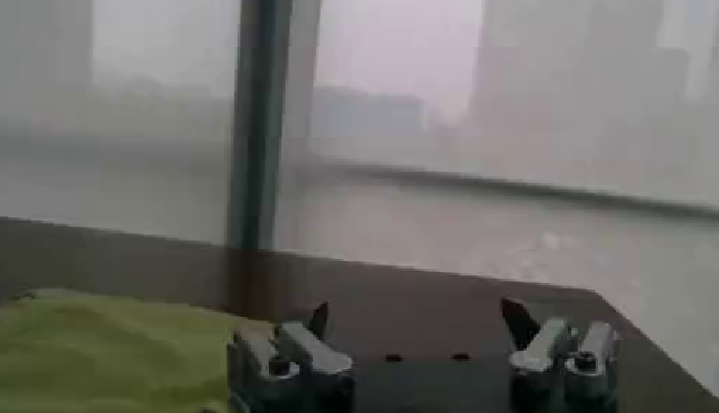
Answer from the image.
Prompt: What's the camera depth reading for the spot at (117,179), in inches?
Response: 22.7

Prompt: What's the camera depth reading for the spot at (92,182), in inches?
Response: 22.8

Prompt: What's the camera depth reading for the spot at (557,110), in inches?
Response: 21.4

